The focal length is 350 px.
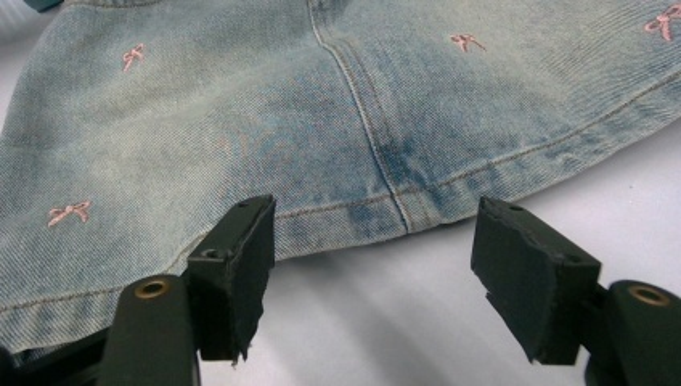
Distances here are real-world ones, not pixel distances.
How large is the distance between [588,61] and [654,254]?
0.089 meters

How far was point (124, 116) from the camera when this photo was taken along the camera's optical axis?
18.7 centimetres

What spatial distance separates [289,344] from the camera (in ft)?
0.417

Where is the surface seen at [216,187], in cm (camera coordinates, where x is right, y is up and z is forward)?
(-4.8, 0.2, 13.6)

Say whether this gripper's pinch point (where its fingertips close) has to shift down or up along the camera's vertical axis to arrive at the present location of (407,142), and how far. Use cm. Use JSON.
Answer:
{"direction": "up", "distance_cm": 2.7}

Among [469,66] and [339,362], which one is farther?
[469,66]

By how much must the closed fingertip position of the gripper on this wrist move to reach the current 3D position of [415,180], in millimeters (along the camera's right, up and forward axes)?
(21, 11, 29)

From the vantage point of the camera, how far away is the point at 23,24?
29.1 cm

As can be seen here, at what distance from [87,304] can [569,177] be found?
0.644ft

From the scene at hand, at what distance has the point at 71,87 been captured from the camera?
0.668 feet

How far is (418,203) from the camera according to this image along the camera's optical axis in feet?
0.455

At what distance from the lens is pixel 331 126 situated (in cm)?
14.8

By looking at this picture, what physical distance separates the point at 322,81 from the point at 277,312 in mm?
100

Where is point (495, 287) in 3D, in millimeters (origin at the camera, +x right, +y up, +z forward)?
(38, -23, 86)

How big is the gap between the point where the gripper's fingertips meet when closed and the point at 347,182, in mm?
31

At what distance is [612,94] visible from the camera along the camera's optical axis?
5.97 inches

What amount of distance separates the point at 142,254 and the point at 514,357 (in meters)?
0.141

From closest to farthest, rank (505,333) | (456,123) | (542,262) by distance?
1. (542,262)
2. (505,333)
3. (456,123)

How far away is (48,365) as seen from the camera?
0.058 meters

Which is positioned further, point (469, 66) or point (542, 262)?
point (469, 66)

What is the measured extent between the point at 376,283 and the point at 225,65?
144 mm

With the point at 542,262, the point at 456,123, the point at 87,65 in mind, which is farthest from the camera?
the point at 87,65

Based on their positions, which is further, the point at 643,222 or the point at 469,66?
the point at 469,66

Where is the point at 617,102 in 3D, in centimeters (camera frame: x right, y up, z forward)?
(12.0, 3.9, 15.0)

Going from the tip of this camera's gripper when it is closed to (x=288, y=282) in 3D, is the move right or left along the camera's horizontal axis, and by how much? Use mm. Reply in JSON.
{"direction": "left", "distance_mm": 30}

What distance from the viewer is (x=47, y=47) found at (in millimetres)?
213

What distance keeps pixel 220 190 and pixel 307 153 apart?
0.123 feet
